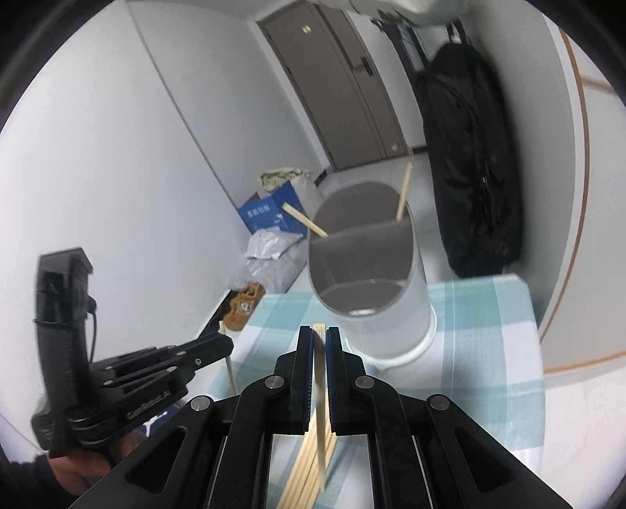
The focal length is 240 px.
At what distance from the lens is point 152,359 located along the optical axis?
0.152m

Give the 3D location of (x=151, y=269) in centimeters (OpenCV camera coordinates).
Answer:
(-77.3, -0.6, 90.1)

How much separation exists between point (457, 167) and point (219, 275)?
1.228 metres

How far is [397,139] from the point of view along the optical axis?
6.663 ft

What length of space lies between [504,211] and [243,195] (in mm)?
1457

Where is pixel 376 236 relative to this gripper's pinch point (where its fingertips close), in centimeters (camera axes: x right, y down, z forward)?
(5.1, -6.9, 9.3)

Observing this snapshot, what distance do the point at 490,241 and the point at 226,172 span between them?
56.37 inches

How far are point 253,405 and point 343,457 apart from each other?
198 millimetres

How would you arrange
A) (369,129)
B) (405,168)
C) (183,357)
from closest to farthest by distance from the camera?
(183,357) < (405,168) < (369,129)

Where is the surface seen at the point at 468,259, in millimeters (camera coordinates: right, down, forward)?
(273, -22, 388)

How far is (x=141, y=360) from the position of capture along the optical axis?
0.470ft

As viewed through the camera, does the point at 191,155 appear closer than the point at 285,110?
Yes

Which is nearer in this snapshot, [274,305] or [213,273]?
[274,305]

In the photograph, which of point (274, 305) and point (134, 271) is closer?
point (274, 305)

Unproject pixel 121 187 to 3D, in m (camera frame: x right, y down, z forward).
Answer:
(-0.893, -0.371, 0.752)

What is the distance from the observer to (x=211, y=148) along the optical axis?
1212 millimetres

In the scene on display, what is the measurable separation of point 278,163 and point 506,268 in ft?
5.885

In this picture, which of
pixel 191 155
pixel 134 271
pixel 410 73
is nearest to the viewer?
pixel 410 73

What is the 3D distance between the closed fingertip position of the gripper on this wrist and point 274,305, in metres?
0.320

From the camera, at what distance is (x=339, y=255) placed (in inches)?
9.76

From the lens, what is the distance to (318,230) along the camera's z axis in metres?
0.250

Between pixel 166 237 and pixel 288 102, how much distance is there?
1.847m

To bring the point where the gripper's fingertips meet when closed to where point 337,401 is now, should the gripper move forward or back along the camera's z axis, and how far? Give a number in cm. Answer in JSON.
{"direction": "back", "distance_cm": 5.7}

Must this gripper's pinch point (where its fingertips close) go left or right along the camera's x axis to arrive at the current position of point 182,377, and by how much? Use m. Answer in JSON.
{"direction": "left", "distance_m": 0.082}

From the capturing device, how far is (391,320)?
0.201 meters

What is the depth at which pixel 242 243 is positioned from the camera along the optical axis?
140.3 cm

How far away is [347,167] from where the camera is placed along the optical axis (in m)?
2.435
